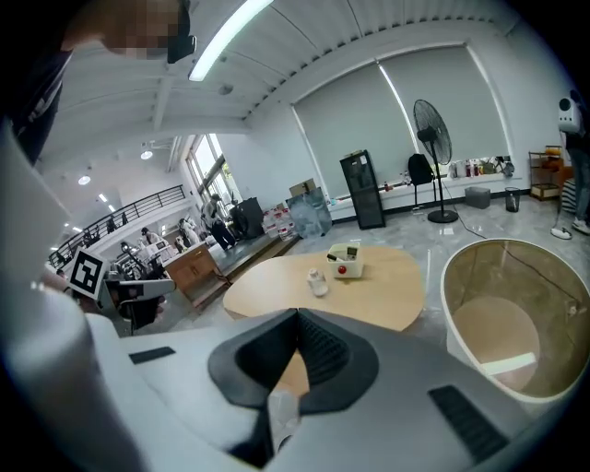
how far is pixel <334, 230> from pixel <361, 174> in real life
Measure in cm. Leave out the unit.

109

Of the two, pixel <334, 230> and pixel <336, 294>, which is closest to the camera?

pixel <336, 294>

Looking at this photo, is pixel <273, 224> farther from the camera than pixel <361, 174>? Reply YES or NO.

YES

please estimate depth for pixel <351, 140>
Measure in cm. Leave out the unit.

207

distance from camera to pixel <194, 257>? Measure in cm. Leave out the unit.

153

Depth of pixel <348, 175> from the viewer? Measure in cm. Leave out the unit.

175

